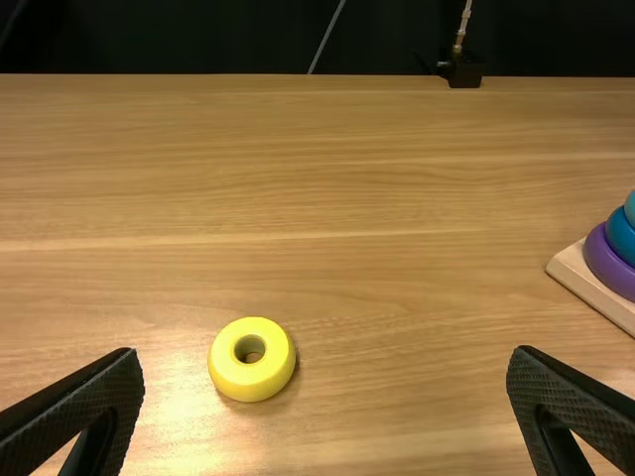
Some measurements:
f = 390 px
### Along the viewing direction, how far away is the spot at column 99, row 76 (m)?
0.542 m

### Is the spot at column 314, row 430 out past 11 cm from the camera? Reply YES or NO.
YES

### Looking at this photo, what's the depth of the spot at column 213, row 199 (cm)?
34.4 cm

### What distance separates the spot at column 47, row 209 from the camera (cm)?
32.6 cm

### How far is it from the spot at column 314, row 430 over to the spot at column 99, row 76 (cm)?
56.4 cm

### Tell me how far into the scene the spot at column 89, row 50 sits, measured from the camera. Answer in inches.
22.4 in

